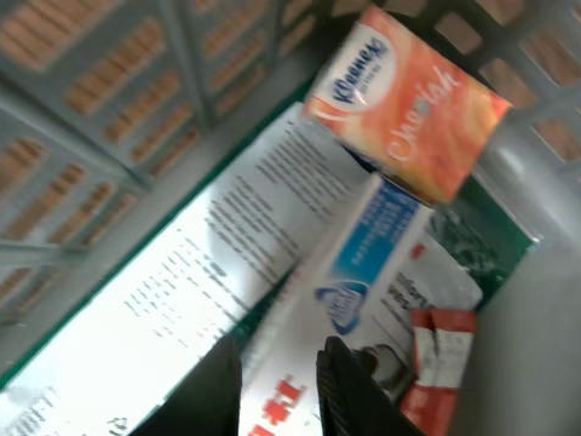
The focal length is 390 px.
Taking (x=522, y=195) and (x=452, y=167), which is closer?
(x=452, y=167)

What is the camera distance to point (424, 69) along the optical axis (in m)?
0.16

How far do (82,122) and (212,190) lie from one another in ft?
0.27

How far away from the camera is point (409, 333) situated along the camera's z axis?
0.18 metres

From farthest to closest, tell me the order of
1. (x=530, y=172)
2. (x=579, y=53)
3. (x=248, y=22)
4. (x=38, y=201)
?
1. (x=530, y=172)
2. (x=579, y=53)
3. (x=248, y=22)
4. (x=38, y=201)

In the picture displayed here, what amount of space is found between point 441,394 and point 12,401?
0.573ft

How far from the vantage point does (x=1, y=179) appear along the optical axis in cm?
8.0

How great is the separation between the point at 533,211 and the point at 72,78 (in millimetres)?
215

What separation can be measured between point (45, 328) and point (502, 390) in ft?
0.70

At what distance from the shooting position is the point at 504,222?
20.3 cm

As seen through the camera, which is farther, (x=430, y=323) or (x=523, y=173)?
(x=523, y=173)

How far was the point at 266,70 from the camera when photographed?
16.3 cm

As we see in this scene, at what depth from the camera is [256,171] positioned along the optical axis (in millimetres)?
173

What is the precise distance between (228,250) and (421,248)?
3.57 inches

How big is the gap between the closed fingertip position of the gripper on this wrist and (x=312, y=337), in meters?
0.03

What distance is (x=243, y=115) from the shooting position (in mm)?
171

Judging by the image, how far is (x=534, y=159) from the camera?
198 mm

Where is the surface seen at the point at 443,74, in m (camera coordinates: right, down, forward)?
(0.063, -0.059, 0.163)

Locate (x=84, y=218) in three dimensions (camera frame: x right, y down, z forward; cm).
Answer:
(-6.9, 0.0, 12.8)

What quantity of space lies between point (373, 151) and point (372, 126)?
0.01 m

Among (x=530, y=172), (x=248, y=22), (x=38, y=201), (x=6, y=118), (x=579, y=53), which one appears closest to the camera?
(x=6, y=118)

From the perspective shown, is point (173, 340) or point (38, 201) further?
point (173, 340)

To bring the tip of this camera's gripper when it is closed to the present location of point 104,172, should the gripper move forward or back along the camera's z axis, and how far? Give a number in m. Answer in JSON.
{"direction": "forward", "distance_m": 0.021}

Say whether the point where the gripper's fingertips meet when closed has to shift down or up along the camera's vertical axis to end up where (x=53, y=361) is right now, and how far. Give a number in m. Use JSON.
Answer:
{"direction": "down", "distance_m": 0.024}

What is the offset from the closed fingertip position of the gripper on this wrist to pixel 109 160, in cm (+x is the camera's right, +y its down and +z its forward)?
(-4.8, -5.1, 1.7)

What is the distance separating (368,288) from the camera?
0.404 feet

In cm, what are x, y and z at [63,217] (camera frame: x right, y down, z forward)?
(-6.8, 0.0, 11.5)
